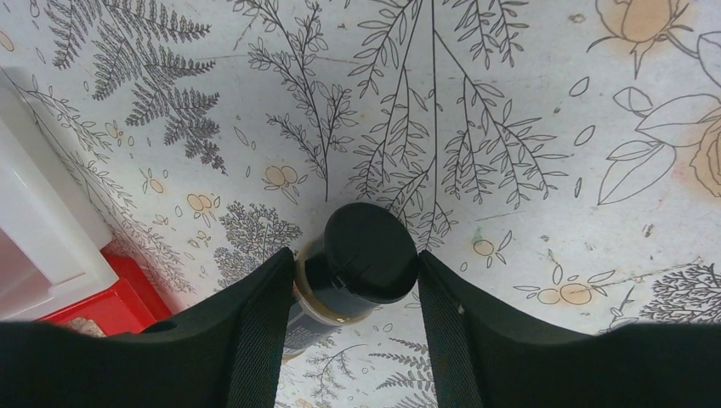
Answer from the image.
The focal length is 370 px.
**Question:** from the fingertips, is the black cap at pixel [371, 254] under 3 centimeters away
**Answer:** yes

